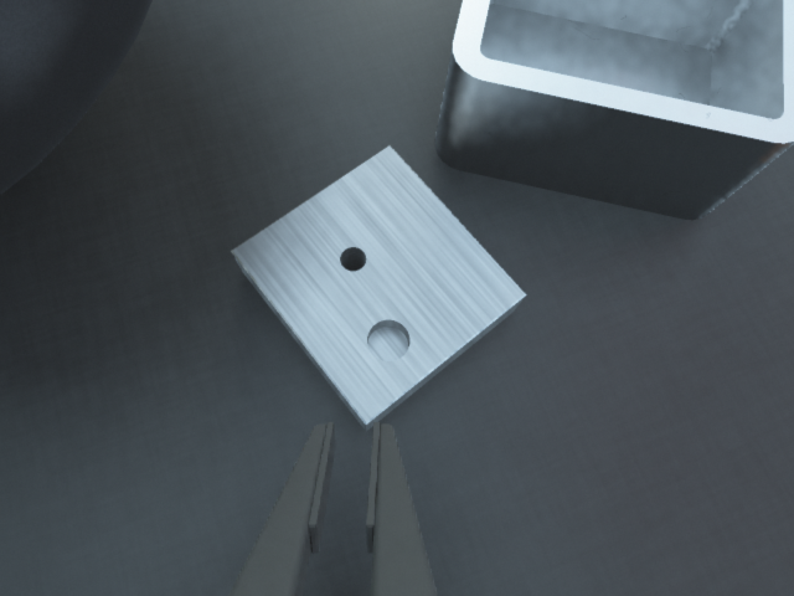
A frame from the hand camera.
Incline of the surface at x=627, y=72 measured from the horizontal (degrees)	0
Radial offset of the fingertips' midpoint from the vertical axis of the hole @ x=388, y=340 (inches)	1
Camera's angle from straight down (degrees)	19
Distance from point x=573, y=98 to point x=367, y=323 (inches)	3
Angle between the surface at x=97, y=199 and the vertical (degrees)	90
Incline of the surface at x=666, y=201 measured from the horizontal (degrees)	90
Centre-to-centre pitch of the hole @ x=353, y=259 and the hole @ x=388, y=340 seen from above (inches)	1
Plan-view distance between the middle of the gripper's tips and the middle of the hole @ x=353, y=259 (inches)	2
